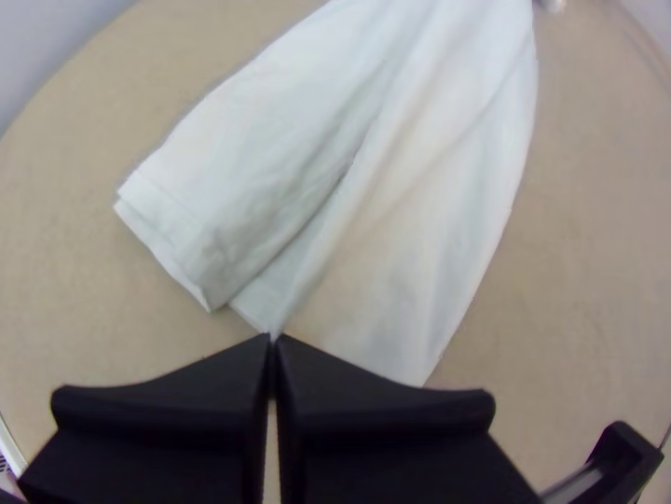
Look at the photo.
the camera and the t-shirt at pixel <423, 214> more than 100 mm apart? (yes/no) yes
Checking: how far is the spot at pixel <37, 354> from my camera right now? approx. 159 mm
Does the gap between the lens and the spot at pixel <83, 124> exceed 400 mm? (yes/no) no
